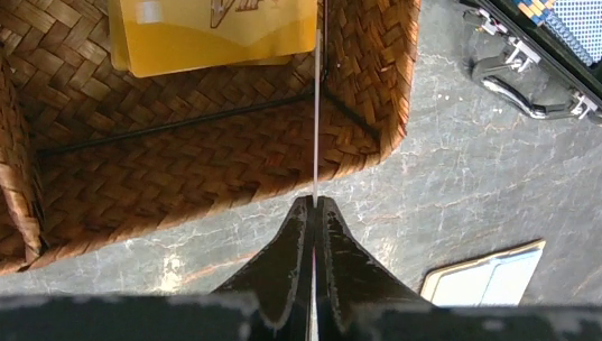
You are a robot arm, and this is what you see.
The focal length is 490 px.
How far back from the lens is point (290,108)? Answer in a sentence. Relative to the camera, point (290,108) sits at a depth of 26.4 cm.
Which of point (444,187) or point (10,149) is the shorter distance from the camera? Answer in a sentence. Of point (444,187) and point (10,149), nearest the camera position is point (10,149).
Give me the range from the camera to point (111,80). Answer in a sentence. Measured from the camera, point (111,80) is 22.5 cm away.
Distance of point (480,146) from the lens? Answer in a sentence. The camera depth at point (480,146) is 37.2 cm.
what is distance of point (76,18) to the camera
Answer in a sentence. From the lens, point (76,18) is about 20.5 cm away.
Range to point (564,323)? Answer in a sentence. Point (564,323) appears at a camera distance of 3.2 cm.
